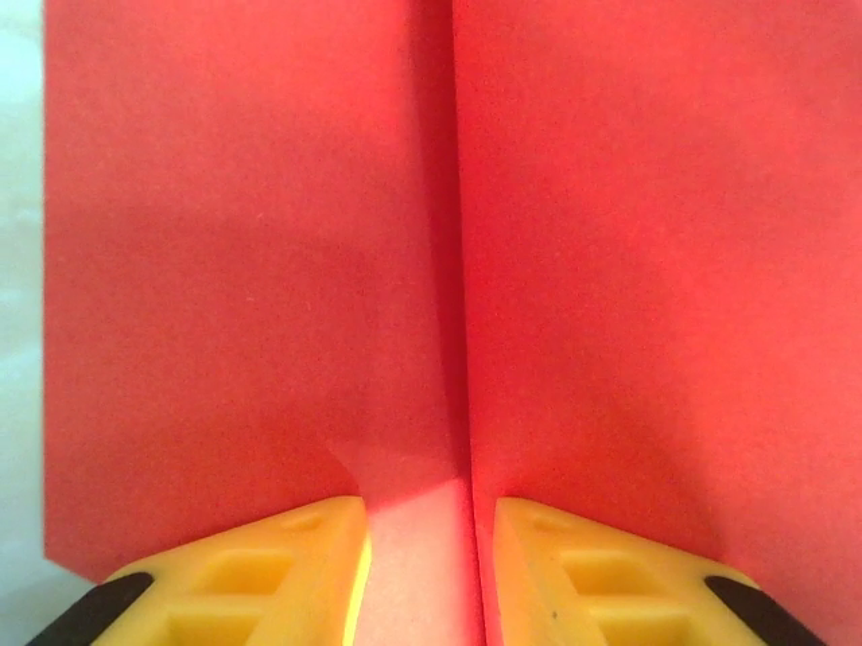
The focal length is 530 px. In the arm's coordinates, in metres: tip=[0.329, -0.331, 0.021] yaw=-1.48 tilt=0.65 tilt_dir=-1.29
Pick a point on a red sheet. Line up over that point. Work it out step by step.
Red sheet: pixel (256, 316)
Spot straight below the gripper: (426, 520)
Offset right in the image: about -0.025 m
Offset up in the image: about 0.041 m
Image right, in the arm's axes = (cos(yaw), sin(yaw)) = (cos(-1.48), sin(-1.48)) = (0.091, -0.996)
Image up, in the arm's axes = (-sin(yaw), cos(yaw)) = (0.996, 0.091)
Move = offset right * image right + offset up * image up = -0.025 * (0.091, -0.996) + 0.041 * (0.996, 0.091) = (0.039, 0.029) m
Target = tip + move = (0.329, -0.331) + (0.039, 0.029) = (0.368, -0.302) m
Distance to move = sqrt(0.039^2 + 0.029^2) = 0.049 m
Lined up before moving (within 0.02 m)? 0.049 >= 0.02, so no
